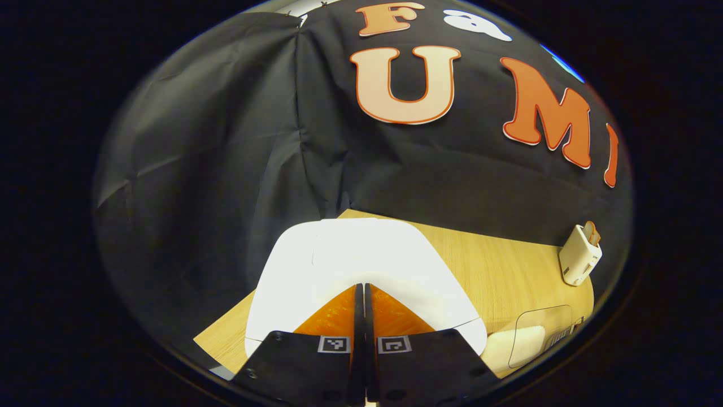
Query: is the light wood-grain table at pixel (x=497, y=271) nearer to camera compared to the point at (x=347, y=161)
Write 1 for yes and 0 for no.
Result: 1
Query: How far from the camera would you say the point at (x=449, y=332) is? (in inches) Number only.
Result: 2.6
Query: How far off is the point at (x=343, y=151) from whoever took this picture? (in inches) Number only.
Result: 25.8
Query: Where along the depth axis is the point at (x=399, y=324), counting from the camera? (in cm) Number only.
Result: 8.4
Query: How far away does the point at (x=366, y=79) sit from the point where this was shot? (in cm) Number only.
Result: 44.2
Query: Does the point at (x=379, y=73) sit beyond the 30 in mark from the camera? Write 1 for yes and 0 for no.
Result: 0
